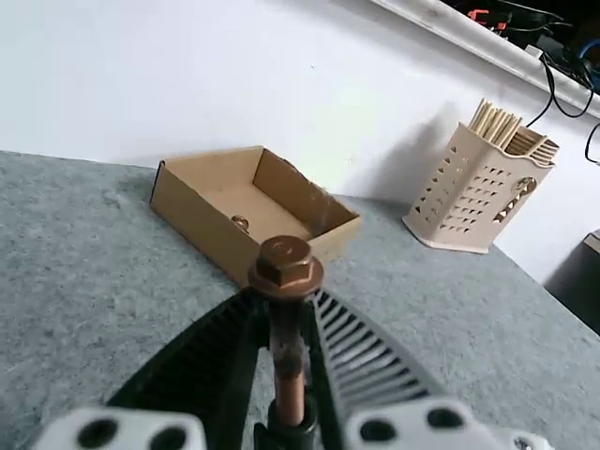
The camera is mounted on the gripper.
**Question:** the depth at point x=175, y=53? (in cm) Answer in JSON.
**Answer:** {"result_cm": 41.3}

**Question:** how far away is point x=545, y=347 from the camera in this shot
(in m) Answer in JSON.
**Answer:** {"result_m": 0.490}

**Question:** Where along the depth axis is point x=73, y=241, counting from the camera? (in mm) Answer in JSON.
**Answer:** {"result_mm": 335}

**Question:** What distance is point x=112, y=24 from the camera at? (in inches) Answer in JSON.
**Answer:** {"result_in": 14.8}

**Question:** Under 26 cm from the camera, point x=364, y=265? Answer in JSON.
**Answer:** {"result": false}

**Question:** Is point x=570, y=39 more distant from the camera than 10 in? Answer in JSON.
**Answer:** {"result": true}

